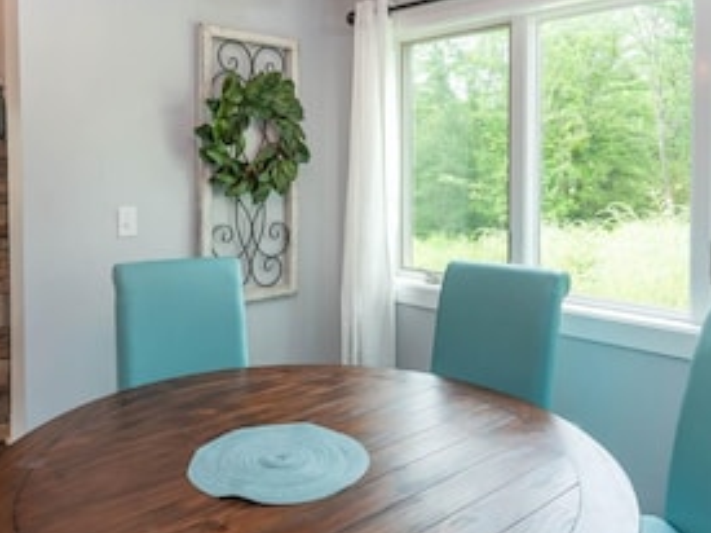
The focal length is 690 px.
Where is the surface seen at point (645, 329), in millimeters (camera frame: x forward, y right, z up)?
(2382, 983, -205)

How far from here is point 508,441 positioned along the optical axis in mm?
1523

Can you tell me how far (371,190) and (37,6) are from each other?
153 cm

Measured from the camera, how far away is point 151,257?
9.53ft

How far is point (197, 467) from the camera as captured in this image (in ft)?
4.51

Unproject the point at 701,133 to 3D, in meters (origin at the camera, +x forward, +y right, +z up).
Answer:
(2.25, 1.14, 0.45)

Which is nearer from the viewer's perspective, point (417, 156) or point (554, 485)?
point (554, 485)

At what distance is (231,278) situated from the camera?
7.73 ft

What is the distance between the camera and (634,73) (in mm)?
2453

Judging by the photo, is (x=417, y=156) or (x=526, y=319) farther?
(x=417, y=156)

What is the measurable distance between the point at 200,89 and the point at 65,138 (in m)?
0.63

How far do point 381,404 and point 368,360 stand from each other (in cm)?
140

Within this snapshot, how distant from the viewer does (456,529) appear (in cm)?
116

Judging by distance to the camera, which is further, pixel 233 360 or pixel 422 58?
pixel 422 58

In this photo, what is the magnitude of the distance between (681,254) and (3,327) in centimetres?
305

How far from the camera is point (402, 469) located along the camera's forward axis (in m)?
1.38

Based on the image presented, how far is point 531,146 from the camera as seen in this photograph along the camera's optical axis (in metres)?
2.78

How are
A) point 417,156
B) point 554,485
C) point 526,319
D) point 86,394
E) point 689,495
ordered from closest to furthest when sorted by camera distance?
1. point 554,485
2. point 689,495
3. point 526,319
4. point 86,394
5. point 417,156

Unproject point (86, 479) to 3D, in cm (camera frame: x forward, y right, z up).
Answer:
(132, -50, -39)

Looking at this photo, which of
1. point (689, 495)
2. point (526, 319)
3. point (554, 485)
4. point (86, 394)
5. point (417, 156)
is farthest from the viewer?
point (417, 156)

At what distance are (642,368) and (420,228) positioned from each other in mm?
1273

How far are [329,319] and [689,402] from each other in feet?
7.07

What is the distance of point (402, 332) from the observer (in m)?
3.27
